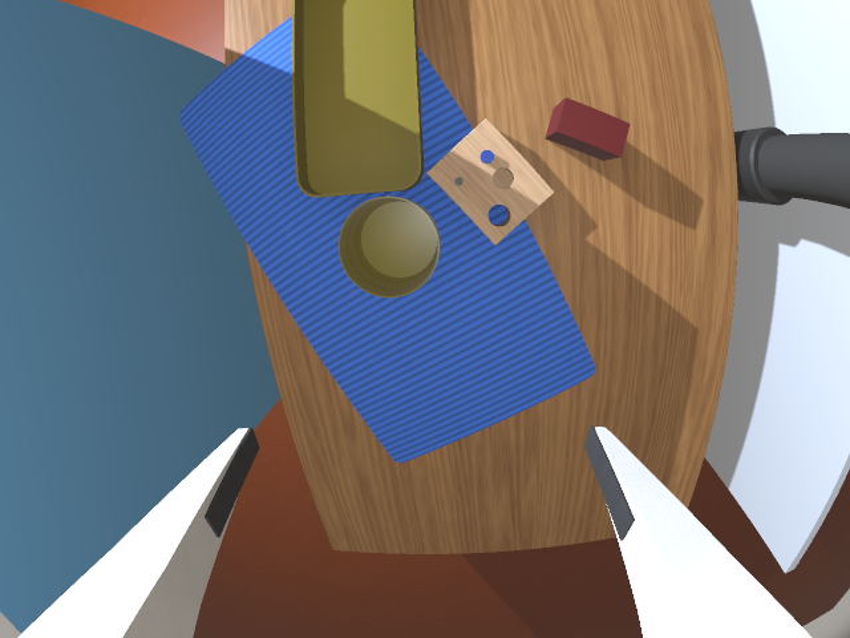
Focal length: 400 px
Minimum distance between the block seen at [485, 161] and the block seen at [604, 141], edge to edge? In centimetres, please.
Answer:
3
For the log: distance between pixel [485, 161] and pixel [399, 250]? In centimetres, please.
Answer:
12
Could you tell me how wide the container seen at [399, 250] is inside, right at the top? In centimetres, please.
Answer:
8
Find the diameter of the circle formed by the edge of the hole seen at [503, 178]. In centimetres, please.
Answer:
2
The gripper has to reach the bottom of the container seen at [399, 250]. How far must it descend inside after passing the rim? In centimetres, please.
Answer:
6
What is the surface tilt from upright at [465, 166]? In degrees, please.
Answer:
90
